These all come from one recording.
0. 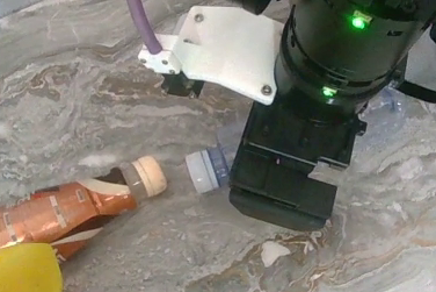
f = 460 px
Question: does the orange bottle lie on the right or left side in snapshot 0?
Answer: Left.

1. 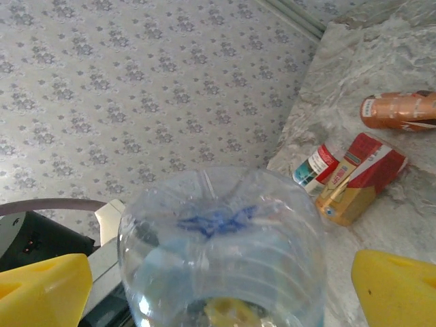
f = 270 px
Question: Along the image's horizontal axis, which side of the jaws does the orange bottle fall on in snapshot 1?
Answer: Right.

